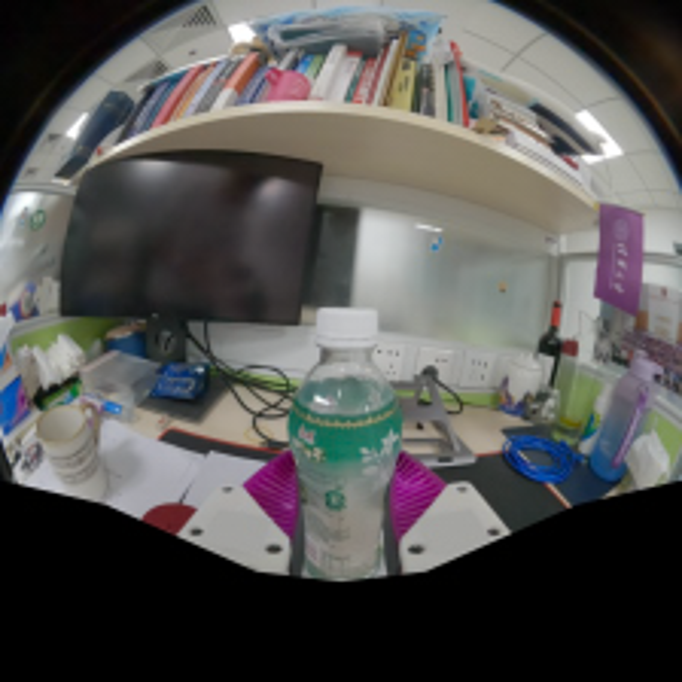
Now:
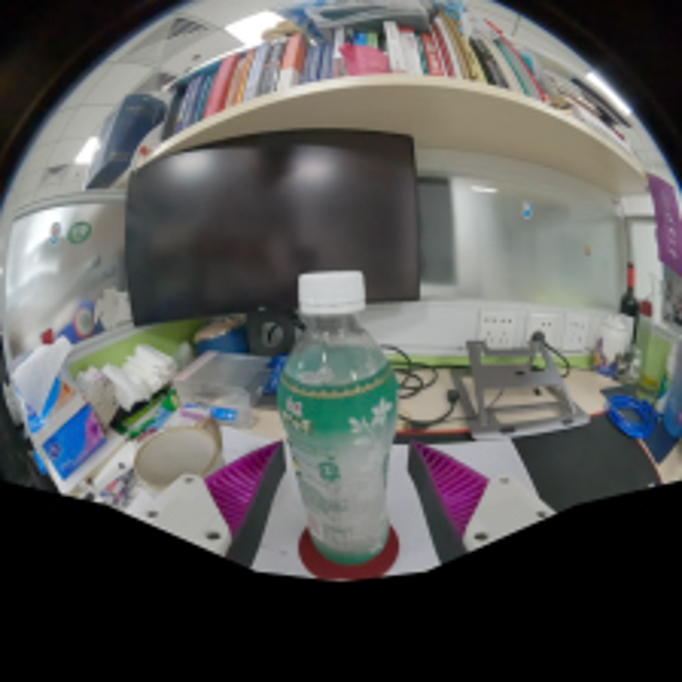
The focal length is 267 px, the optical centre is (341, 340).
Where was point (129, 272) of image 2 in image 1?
[64, 264]
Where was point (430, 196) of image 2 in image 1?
[337, 225]
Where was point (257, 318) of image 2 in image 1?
[154, 324]
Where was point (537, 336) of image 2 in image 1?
[428, 371]
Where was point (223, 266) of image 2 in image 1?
[131, 271]
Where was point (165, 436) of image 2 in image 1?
[59, 410]
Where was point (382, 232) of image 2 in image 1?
[272, 256]
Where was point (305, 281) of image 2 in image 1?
moved
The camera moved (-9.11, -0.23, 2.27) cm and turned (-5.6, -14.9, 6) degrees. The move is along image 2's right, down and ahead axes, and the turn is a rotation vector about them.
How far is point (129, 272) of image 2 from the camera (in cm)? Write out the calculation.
Same point in image 1: (64, 264)
Lens distortion: too large to triangulate
Estimated depth ≈ 36.7 cm
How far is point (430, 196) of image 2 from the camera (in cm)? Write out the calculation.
Same point in image 1: (337, 225)
Lens distortion: too large to triangulate
Estimated depth ≈ 46.5 cm
